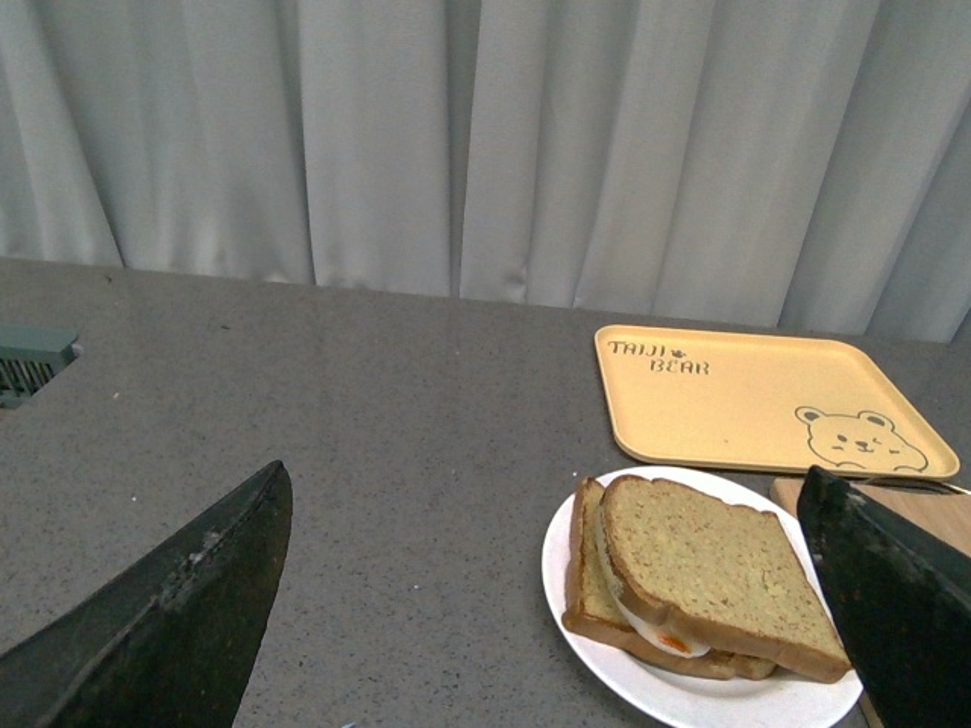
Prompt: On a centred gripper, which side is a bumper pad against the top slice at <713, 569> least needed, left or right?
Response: Left.

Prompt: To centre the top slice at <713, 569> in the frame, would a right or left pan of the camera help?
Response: Right.

